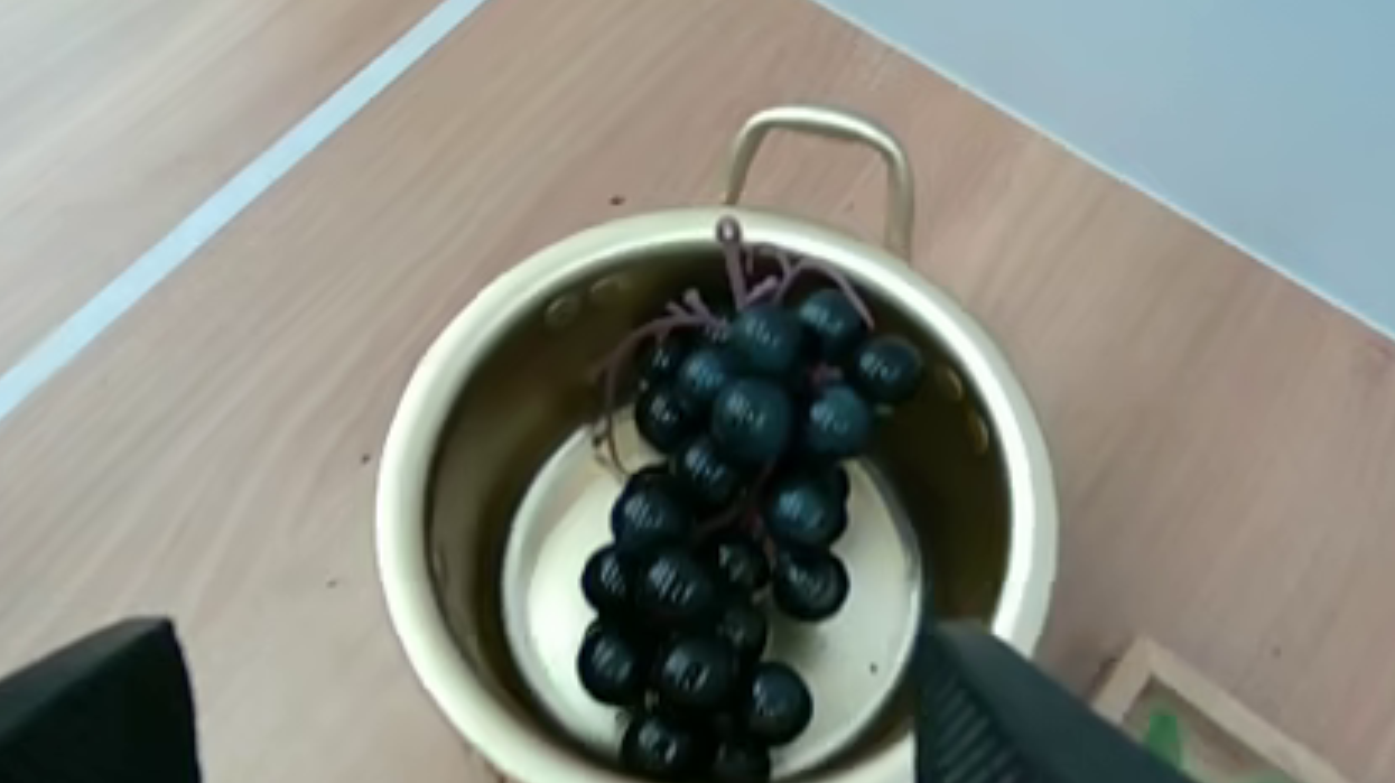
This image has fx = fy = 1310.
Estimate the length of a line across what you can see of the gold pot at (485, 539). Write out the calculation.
Physical size ≈ 16.3 cm
Edge pixels: (425, 686), (1004, 359)
Apparent size = sqrt((1004 - 425)^2 + (686 - 359)^2) = 665 px
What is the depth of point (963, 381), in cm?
33.8
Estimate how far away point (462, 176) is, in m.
0.454
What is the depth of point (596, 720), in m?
0.355
